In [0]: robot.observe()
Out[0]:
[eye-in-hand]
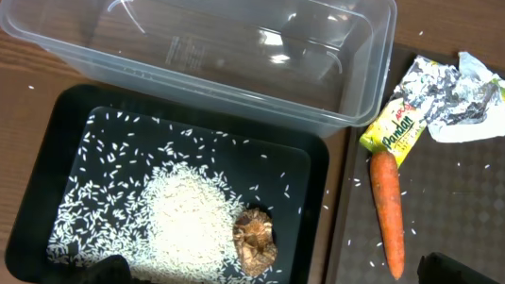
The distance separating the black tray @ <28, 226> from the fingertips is 29.6 cm.
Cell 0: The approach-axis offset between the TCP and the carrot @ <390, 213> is 19.3 cm.
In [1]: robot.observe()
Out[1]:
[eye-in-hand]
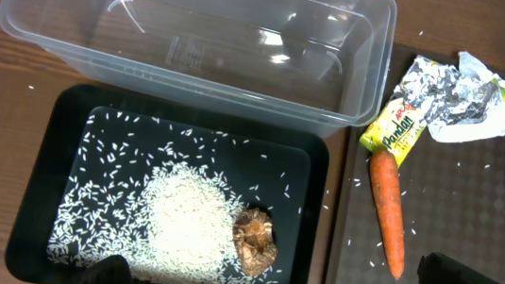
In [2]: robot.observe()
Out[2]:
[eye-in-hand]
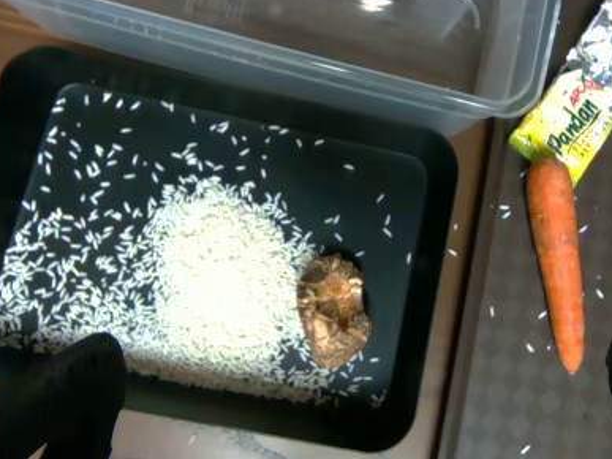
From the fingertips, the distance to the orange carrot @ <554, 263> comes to 25.4 cm.
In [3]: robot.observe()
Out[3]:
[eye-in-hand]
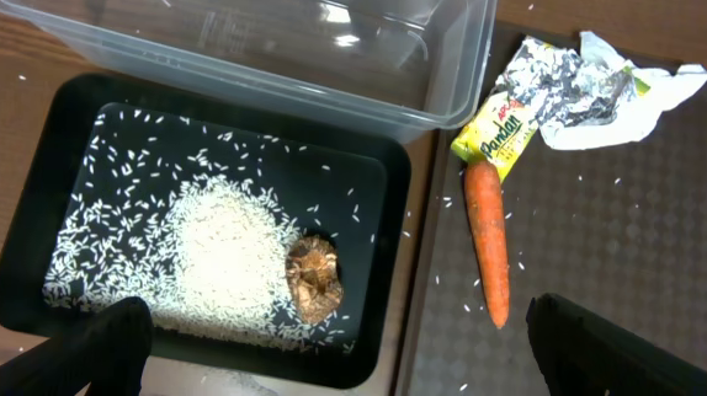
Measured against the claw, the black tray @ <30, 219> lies left.
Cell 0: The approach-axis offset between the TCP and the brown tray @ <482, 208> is 22.3 cm.
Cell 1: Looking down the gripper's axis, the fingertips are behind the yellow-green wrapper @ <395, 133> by 25.3 cm.
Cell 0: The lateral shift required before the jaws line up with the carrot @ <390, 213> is 12.0 cm to the right.
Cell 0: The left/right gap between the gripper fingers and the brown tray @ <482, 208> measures 24.0 cm to the right.
